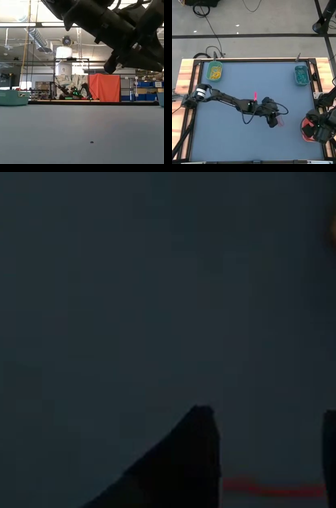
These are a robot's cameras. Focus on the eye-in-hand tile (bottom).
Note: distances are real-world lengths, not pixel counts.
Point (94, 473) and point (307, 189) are 22 centimetres apart.
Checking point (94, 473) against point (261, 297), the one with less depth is point (94, 473).
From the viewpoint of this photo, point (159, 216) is 29 centimetres away.
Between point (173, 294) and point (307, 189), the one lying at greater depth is point (307, 189).
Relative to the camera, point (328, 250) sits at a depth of 29 centimetres.
